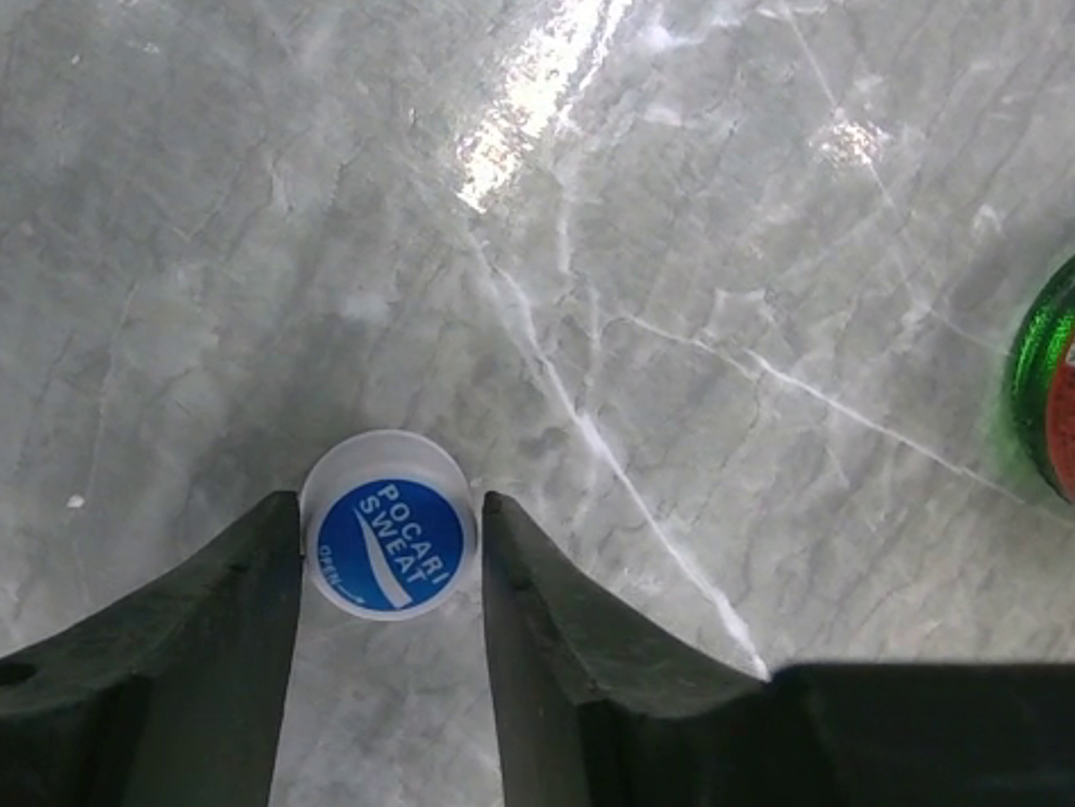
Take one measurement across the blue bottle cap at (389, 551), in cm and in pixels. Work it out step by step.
Real size ≈ 3.2 cm
Edges: (383, 430), (393, 618)
Size in pixels = √((393 − 383)² + (618 − 430)²) = 188 px
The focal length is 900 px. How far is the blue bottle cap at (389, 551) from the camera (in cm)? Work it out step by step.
Distance = focal length × real size / size in pixels = 900 × 3.2 / 188 = 15.3 cm
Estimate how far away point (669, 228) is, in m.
0.153
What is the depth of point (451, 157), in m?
0.145
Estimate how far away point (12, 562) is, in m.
0.158
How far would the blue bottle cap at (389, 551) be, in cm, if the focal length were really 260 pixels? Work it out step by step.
Distance = focal length × real size / size in pixels = 260 × 3.2 / 188 = 4.4 cm
